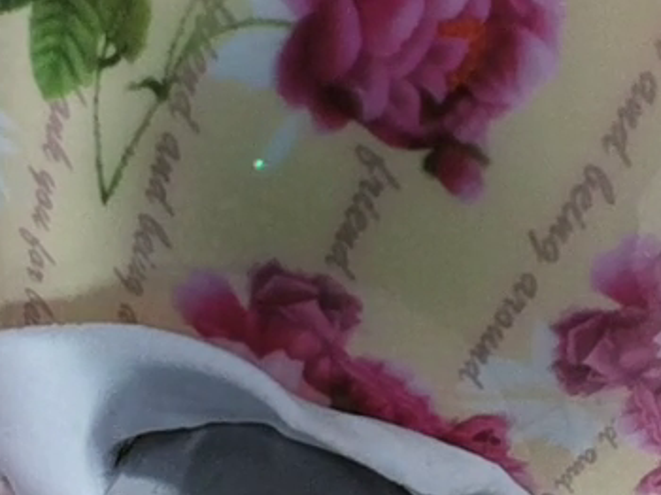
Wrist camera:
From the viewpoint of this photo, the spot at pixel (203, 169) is 7.2cm away.
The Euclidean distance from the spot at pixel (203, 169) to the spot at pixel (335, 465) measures 4.3cm.
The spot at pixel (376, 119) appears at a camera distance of 6.5cm.
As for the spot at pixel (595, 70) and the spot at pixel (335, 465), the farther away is the spot at pixel (335, 465).
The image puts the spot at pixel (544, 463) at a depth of 8.7cm.
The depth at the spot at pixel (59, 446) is 9.7cm.
